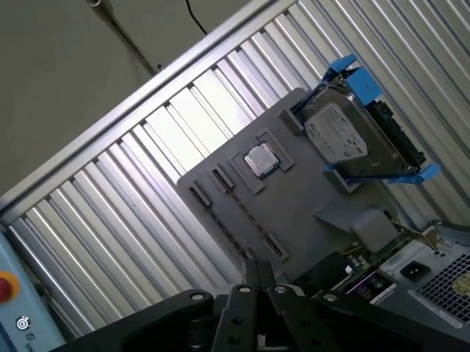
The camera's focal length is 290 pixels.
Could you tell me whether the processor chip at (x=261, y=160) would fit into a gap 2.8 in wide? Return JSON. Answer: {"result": true}
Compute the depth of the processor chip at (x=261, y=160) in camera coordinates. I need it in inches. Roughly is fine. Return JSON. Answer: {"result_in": 14}
